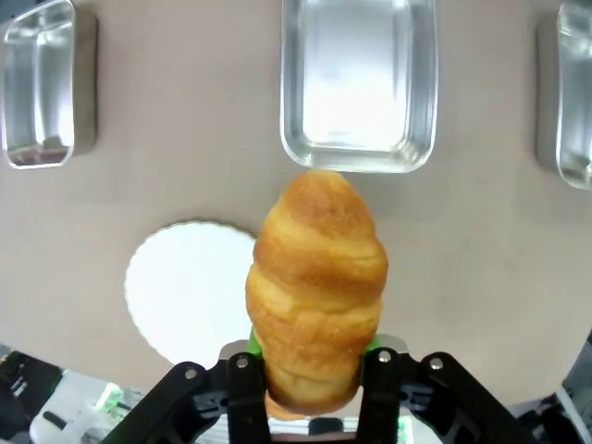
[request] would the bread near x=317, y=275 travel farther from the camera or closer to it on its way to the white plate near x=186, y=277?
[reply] farther
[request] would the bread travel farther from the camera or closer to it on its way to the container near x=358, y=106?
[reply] farther
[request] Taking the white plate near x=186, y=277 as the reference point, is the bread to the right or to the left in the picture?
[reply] right
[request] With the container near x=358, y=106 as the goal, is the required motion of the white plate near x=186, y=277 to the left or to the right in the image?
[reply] right
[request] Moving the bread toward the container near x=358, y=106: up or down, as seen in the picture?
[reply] up
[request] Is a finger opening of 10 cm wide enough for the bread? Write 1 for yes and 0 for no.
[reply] 1
